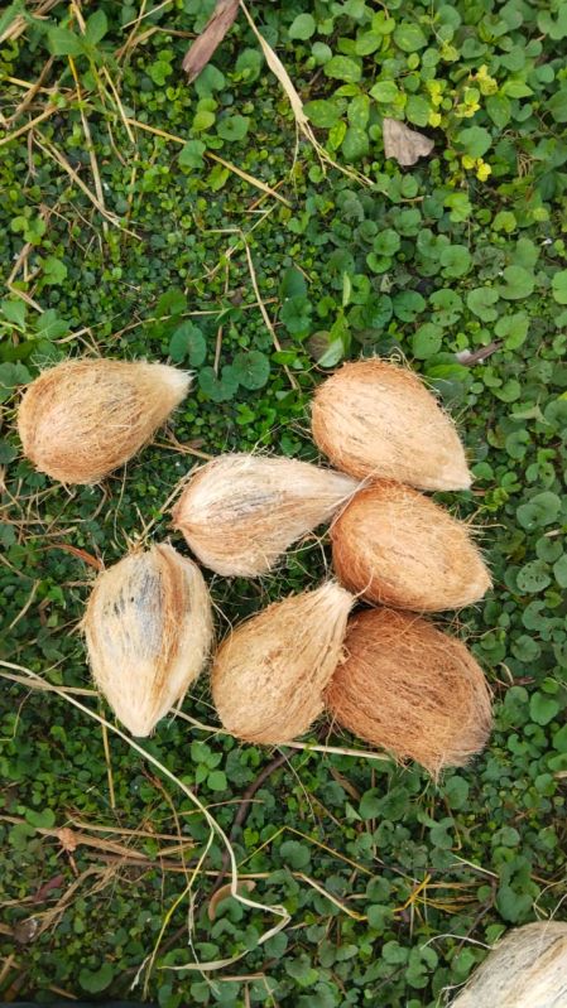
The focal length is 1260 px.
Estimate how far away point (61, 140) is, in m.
1.109
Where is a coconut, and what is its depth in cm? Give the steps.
Position in the image: (147, 633)
Opposite edges: (134, 734), (159, 545)
Span in the image = √((159 − 134)² + (734 − 545)²) = 191 px
Real span ≈ 15.5 cm
Depth = focal length × real span ÷ span in the image = 1260 × 15.5 ÷ 191 = 102.3 cm
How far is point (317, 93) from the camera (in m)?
1.123
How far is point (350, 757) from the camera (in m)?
1.104
